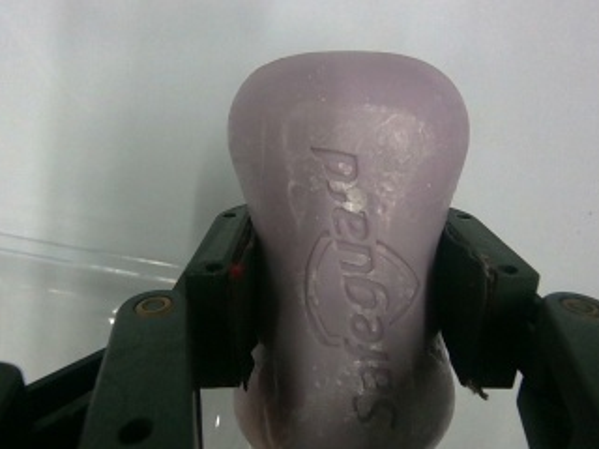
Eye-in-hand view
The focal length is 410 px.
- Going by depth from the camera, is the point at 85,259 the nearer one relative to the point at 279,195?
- Nope.
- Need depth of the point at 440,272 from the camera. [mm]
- 82 mm.
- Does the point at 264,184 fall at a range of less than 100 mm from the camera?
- Yep.
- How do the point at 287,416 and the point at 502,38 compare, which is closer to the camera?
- The point at 287,416.
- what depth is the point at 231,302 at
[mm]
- 69 mm.
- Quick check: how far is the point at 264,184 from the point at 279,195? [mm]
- 4 mm.
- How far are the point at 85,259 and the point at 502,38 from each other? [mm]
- 173 mm.
